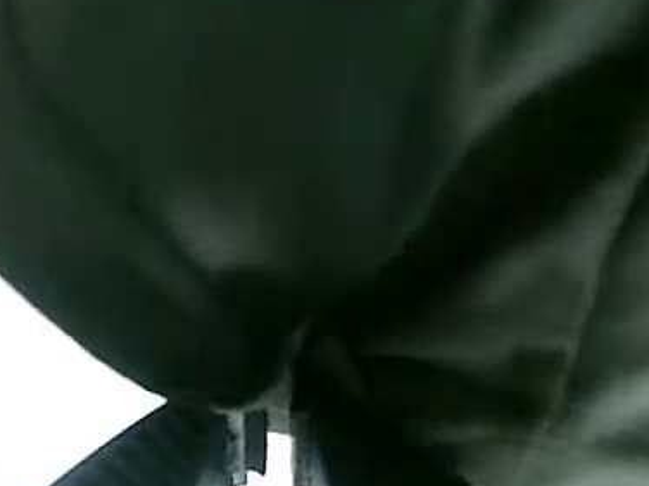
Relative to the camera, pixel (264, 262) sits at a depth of 13 cm.
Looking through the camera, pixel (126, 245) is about 13 cm away.
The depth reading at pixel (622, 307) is 13 cm.
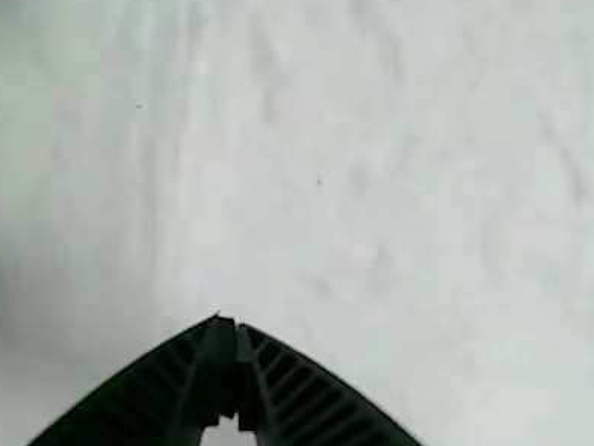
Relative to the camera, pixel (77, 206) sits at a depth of 19 cm.
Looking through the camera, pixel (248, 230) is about 20 cm away.
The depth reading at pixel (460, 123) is 19 cm.
